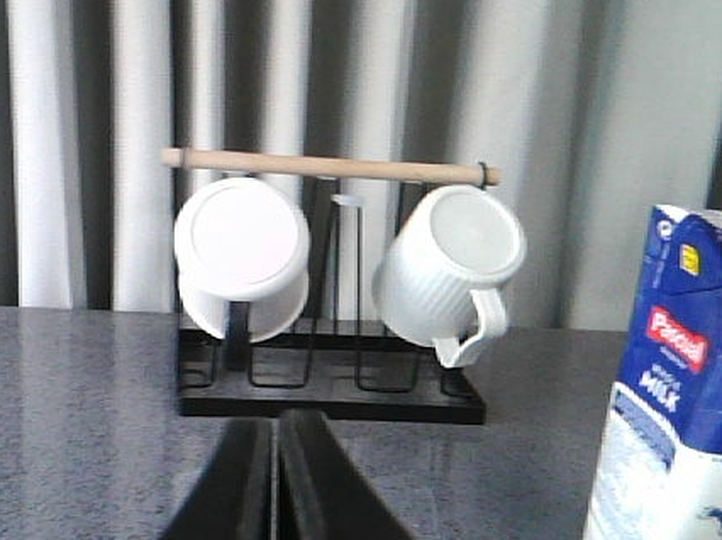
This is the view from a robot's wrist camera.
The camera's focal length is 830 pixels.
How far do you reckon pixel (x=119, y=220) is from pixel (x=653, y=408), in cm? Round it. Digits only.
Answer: 49
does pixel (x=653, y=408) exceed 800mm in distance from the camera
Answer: no
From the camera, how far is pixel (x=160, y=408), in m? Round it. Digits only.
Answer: 0.58
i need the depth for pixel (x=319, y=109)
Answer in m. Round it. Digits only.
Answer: 0.72
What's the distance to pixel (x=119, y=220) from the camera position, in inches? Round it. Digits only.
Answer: 29
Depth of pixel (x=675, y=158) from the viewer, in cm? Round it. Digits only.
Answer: 80
